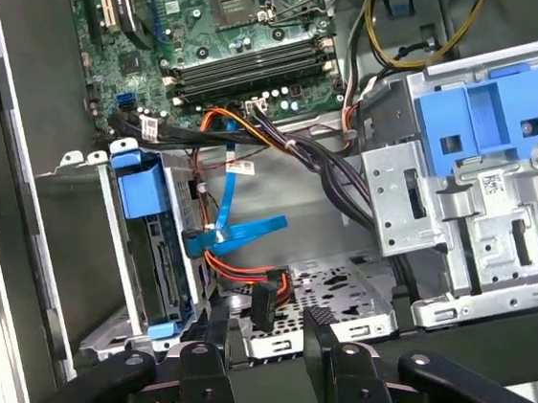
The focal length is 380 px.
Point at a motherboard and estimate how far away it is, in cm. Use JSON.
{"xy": [190, 29], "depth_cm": 37.1}
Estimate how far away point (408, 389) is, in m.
0.105
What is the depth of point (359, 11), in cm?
36.7
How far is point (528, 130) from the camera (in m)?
0.205
